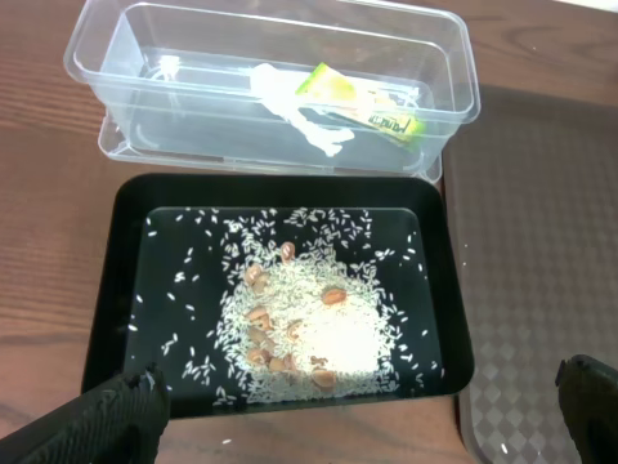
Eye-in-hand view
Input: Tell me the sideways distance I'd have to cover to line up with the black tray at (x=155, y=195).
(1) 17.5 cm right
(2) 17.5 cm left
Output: (2)
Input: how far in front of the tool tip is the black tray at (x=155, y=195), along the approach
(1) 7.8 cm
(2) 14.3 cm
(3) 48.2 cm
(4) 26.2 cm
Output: (4)
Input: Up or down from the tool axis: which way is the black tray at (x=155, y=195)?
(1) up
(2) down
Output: (2)
